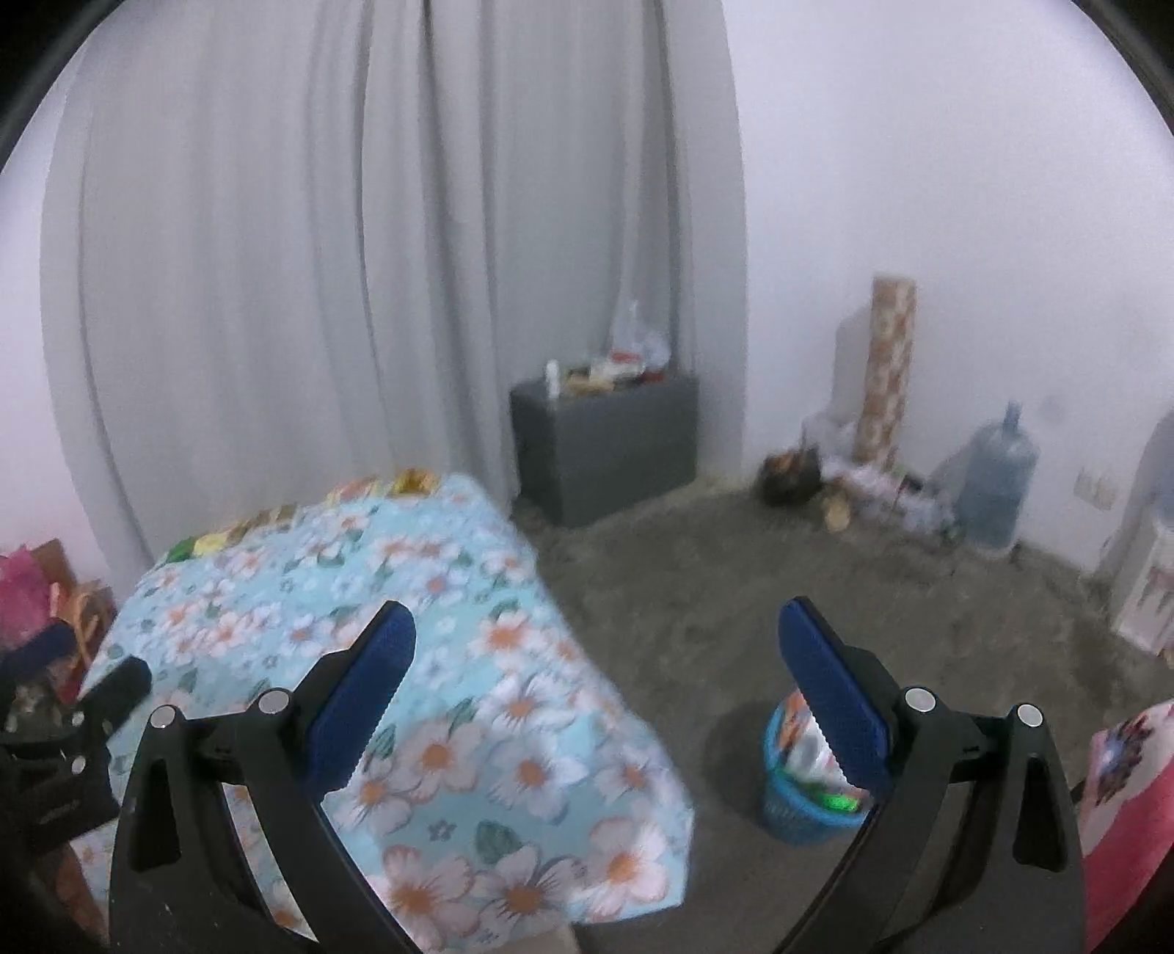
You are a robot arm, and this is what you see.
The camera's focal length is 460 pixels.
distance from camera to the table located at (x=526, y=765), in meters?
The camera is 0.24 meters from the table located at (x=526, y=765).
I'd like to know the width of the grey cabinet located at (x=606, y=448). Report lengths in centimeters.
Approximately 36 centimeters.
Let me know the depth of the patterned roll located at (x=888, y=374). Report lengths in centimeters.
About 123 centimeters from the camera.
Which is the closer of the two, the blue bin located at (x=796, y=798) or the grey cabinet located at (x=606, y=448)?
The blue bin is closer to the camera.
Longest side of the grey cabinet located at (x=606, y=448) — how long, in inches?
I'd say 22 inches.
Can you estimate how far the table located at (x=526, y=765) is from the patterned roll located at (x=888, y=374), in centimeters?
About 149 centimeters, straight-line.
